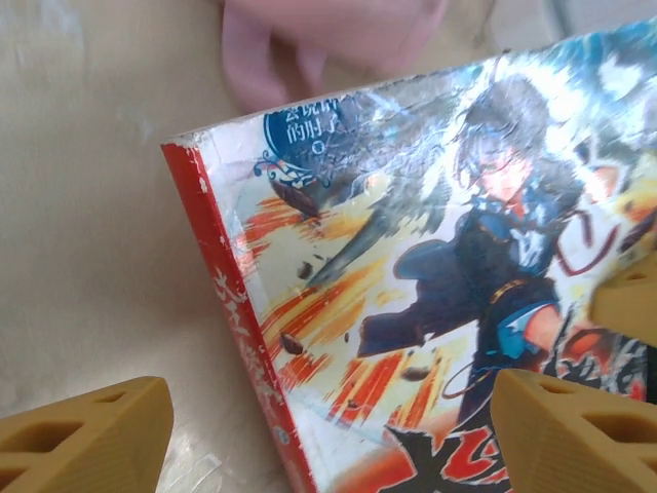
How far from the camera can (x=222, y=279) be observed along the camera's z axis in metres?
0.10

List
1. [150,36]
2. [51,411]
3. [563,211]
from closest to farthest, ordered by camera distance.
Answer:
[51,411], [563,211], [150,36]

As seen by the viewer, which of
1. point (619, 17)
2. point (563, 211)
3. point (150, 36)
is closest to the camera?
point (563, 211)

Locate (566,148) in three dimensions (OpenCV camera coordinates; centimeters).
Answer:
(6.6, -2.7, 11.0)

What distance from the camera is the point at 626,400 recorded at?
2.90 inches

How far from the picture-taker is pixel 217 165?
0.263ft

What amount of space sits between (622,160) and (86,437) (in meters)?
0.15

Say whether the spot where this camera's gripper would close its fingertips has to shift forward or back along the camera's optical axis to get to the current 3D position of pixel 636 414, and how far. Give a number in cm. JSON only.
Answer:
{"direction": "back", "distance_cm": 2.3}

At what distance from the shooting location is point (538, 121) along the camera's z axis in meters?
0.10

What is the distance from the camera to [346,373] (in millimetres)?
106

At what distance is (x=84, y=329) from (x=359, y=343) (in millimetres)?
96

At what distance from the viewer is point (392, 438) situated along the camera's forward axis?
119mm

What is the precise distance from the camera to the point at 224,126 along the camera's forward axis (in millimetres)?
79

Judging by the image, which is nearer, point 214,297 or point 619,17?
point 214,297

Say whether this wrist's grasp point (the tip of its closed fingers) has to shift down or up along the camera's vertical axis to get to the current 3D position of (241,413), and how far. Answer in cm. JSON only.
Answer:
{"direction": "down", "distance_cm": 3.7}

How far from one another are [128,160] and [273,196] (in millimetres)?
97

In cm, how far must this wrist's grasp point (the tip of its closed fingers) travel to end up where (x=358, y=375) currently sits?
1.6

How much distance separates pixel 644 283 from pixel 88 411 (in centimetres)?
14.6

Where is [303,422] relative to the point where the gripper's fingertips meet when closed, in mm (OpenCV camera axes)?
(-8, 12, 12)

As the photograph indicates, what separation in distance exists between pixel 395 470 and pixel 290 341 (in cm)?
6.3

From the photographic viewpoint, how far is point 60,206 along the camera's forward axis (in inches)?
5.36

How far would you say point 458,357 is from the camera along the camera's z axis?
0.12 meters

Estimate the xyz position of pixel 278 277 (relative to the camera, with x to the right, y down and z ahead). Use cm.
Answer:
(-1.0, 0.7, 9.2)

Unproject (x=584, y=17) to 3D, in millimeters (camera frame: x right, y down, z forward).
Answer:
(342, -300, 524)

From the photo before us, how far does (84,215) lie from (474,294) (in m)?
0.13

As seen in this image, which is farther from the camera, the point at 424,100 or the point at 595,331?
the point at 595,331

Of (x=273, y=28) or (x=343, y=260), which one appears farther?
(x=273, y=28)
